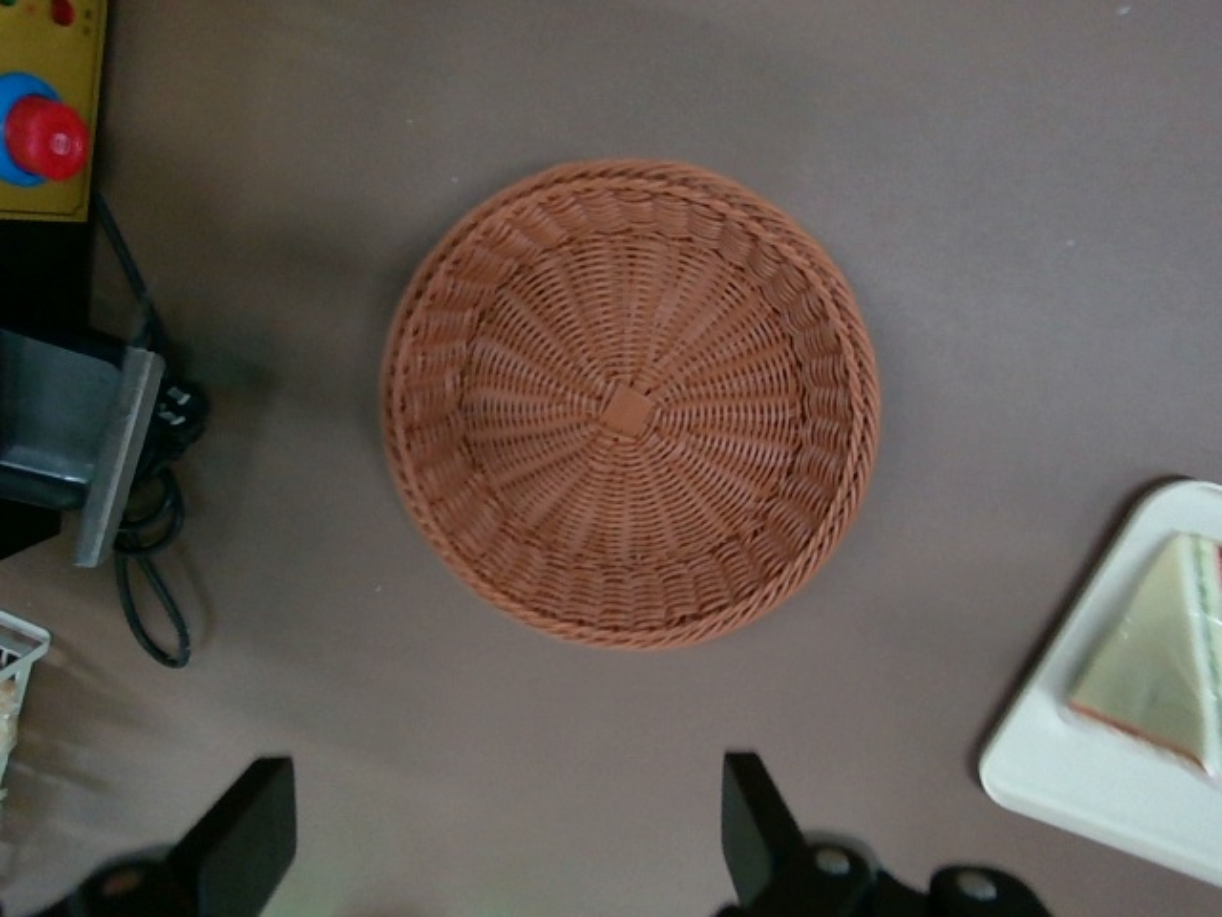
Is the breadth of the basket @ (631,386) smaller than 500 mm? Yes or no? Yes
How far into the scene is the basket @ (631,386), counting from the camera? 468 mm
